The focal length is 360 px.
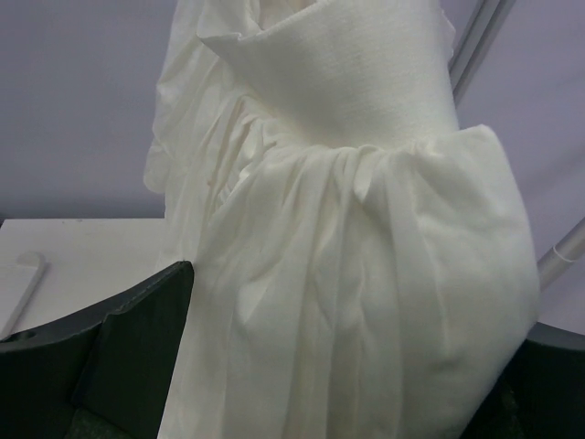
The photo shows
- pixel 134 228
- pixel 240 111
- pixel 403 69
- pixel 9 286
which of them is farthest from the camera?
pixel 134 228

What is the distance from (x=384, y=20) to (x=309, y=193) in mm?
51

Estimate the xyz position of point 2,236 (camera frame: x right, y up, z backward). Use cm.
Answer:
(-45.4, -2.0, -54.7)

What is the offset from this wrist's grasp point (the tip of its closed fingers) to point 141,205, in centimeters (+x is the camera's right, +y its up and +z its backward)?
(-27.6, 5.2, -49.0)

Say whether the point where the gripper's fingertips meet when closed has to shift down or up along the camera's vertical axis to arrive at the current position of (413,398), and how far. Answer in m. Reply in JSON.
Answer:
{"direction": "down", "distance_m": 0.019}

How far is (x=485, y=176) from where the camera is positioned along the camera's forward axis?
0.08m

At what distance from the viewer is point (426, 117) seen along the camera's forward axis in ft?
0.31

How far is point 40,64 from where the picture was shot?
44.5cm

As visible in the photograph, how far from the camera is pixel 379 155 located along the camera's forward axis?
0.09 metres

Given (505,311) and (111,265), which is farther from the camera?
(111,265)

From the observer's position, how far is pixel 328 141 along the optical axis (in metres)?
0.11

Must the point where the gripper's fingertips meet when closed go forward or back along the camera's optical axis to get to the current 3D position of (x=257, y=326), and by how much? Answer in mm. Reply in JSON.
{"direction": "back", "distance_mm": 52}

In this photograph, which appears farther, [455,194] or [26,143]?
[26,143]

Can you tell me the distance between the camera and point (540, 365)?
61 mm

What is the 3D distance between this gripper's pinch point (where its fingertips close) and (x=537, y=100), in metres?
0.43

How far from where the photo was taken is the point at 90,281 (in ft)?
1.72

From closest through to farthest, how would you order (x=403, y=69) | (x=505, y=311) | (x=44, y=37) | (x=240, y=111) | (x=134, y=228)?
(x=505, y=311) → (x=403, y=69) → (x=240, y=111) → (x=44, y=37) → (x=134, y=228)

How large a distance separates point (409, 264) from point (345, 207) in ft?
0.07

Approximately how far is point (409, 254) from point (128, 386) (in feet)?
0.26

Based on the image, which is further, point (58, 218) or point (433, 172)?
point (58, 218)

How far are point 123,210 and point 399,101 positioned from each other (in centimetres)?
64.2

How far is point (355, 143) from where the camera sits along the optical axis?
0.10 m

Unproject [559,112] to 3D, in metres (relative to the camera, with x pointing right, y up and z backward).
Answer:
(0.292, 0.122, -0.392)

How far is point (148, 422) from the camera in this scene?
106mm

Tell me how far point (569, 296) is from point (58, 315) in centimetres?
63.0

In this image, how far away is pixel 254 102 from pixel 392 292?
89mm

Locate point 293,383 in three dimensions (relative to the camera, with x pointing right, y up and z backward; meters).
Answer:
(-0.001, -0.042, -0.094)
